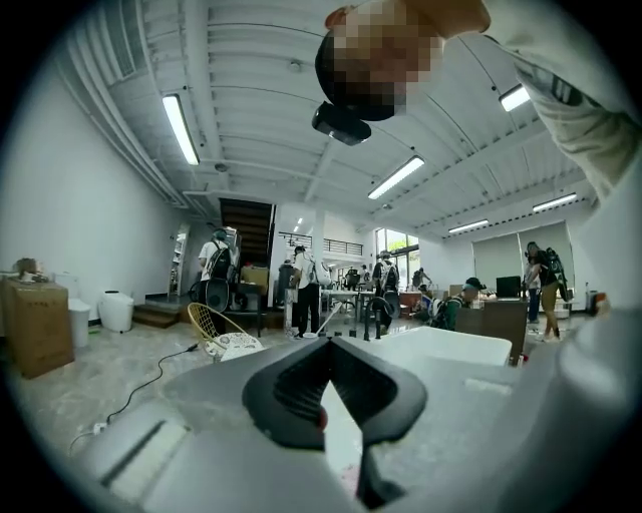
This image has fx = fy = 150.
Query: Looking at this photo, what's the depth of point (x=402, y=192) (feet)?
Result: 9.1 ft
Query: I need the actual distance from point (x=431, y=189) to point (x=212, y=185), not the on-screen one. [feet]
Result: 14.1 ft
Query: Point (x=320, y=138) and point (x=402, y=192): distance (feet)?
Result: 6.5 ft
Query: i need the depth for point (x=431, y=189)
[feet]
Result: 7.4 ft
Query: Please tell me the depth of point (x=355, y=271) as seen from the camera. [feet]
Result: 13.4 ft
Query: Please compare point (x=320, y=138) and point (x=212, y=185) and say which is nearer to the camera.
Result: point (x=320, y=138)
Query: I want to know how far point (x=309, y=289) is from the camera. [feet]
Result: 7.6 ft
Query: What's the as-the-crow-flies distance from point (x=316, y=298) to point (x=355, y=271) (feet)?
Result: 6.6 ft
